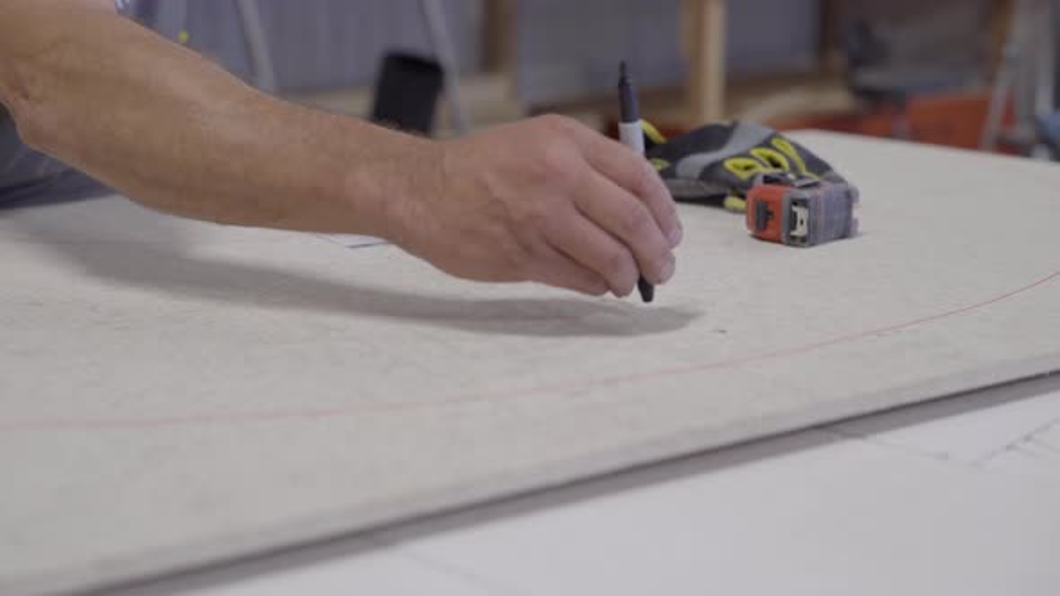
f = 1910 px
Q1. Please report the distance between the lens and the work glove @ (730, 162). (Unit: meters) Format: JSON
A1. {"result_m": 1.630}

